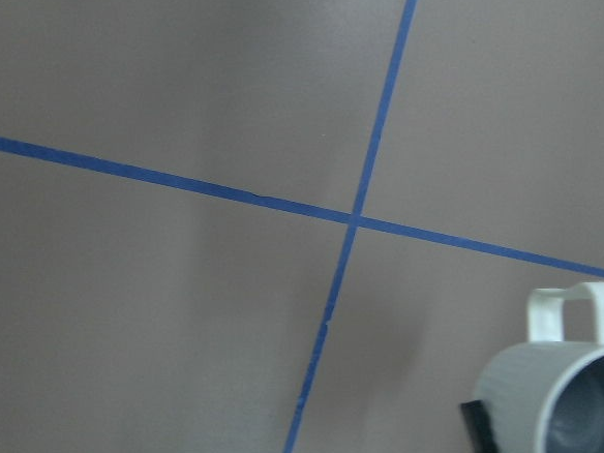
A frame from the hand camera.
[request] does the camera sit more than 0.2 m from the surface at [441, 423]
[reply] yes
